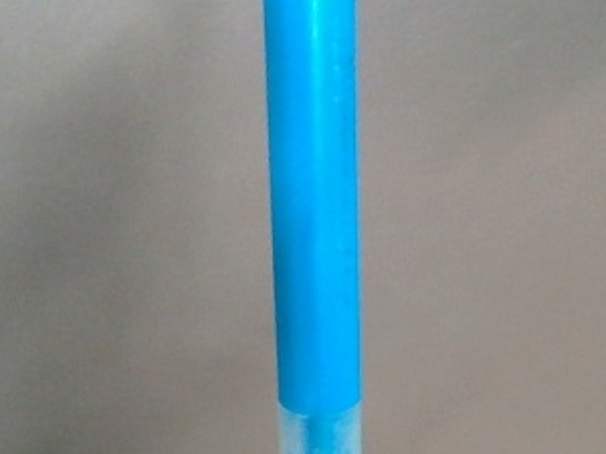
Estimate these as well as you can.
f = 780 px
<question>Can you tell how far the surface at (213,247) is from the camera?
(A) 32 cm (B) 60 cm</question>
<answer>(A) 32 cm</answer>
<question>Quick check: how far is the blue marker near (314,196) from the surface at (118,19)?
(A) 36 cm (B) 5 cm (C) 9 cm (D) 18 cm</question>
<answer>(D) 18 cm</answer>
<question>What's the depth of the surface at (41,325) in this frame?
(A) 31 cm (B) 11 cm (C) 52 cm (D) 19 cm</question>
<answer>(A) 31 cm</answer>
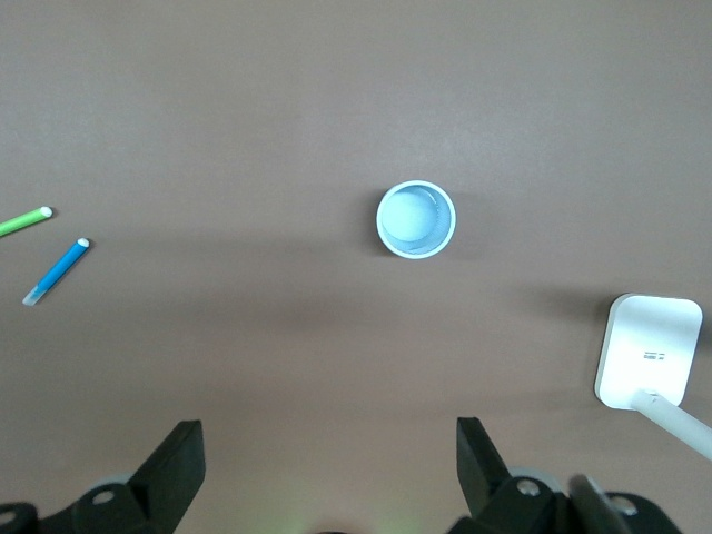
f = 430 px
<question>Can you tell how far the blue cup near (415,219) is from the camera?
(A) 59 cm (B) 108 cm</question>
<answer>(A) 59 cm</answer>
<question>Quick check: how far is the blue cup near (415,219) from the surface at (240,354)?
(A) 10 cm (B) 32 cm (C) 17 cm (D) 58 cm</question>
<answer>(B) 32 cm</answer>
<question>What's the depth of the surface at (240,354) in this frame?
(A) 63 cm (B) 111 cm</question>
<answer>(A) 63 cm</answer>
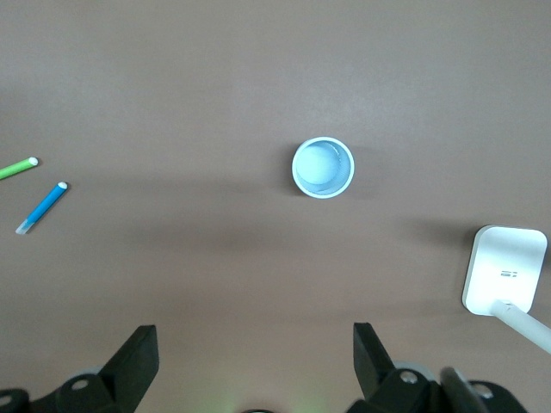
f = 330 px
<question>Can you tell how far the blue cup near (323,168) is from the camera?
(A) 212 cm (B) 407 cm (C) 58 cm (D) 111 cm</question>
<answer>(C) 58 cm</answer>
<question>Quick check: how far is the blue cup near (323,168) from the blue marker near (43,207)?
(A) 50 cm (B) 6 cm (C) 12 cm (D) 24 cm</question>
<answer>(A) 50 cm</answer>
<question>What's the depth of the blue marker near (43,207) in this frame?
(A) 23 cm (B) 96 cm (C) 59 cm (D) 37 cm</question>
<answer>(C) 59 cm</answer>
